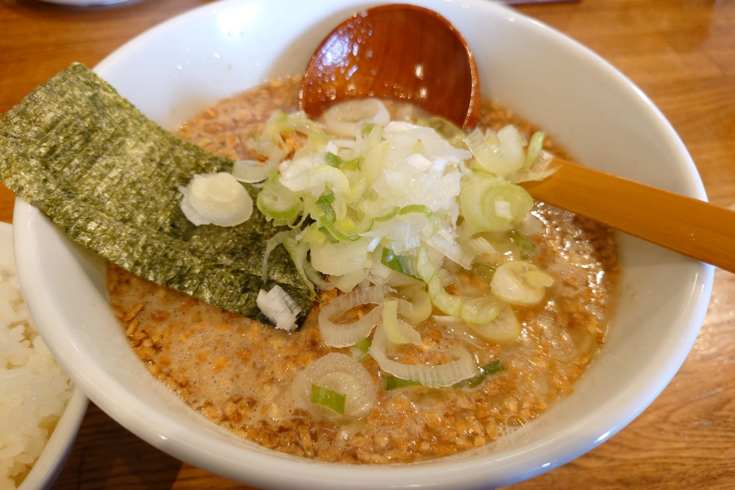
(1) What's the straight distance from the green scallion slice at pixel (482,374) over to the chopped green onion at pixel (487,207)?
Solution: 0.053 meters
(2) What's your best estimate of how long the white onion piece at pixel (423,369) is?
Solution: 0.031 meters
